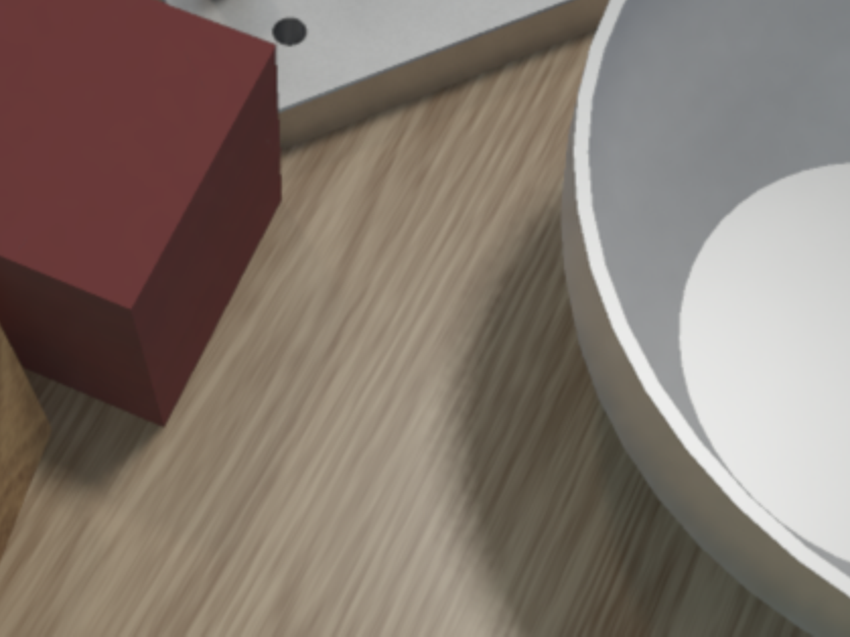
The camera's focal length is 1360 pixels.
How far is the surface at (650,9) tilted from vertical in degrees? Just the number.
8
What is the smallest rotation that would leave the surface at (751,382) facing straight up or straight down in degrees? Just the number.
0
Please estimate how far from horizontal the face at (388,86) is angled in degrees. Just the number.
90
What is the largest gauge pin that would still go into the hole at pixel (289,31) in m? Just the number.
0.007
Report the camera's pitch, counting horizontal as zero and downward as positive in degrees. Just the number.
65
